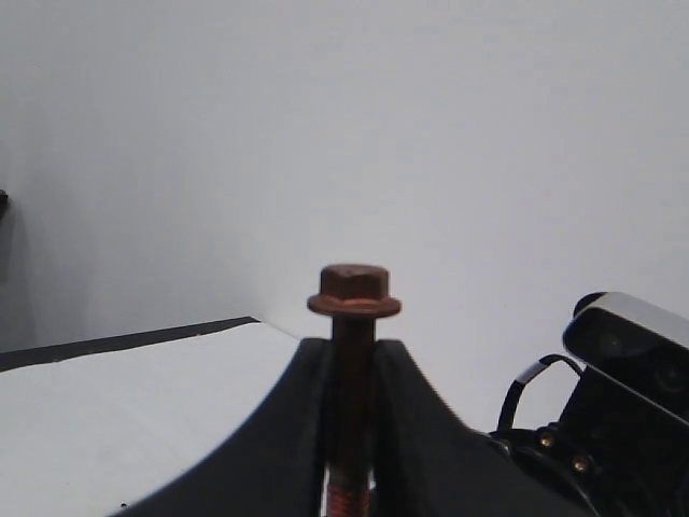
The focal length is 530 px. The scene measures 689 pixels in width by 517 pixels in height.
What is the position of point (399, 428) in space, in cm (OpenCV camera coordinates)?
(0.8, 3.0, 8.2)

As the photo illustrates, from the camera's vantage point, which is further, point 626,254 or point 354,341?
point 626,254

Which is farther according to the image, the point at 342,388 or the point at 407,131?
the point at 407,131

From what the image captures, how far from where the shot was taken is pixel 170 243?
3.512 feet

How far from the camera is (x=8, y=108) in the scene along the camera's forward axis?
4.355ft

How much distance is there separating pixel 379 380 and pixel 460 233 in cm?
64.6

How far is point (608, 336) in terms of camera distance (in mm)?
187

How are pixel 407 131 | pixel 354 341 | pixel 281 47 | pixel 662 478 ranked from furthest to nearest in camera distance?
pixel 281 47
pixel 407 131
pixel 662 478
pixel 354 341

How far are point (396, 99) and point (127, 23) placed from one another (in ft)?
2.212

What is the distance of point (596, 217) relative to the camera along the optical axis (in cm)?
62.6

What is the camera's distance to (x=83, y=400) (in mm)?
543

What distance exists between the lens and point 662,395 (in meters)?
0.175

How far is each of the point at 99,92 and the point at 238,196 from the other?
45.5 cm

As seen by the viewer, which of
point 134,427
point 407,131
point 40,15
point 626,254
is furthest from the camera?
point 40,15

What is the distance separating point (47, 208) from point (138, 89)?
1.277 ft

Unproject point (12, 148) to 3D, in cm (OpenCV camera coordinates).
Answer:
(-81.8, -21.4, 131.9)

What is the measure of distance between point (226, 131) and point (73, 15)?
0.537 metres

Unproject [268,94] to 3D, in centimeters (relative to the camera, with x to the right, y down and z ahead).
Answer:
(-13.3, -24.4, 92.1)

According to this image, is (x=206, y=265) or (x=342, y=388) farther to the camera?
(x=206, y=265)

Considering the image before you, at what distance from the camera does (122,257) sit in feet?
3.746

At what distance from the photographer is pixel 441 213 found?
0.742m

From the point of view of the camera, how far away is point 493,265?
705 millimetres

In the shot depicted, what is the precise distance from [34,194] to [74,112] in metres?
0.234
